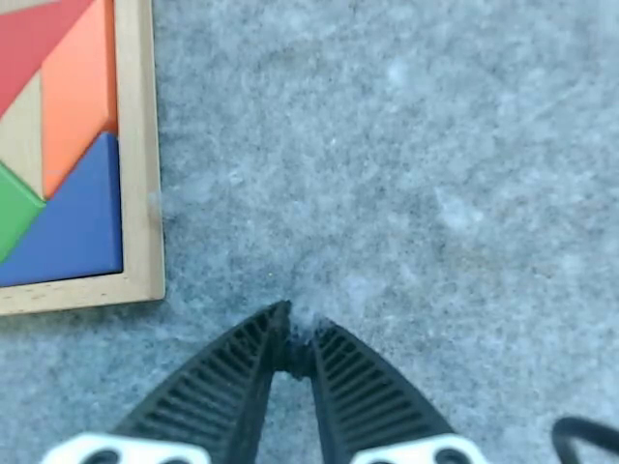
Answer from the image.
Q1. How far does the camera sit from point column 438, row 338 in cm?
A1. 12.9 centimeters

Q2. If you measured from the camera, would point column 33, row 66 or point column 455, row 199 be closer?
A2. point column 455, row 199

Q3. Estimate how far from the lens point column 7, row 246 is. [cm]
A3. 14.6 centimeters

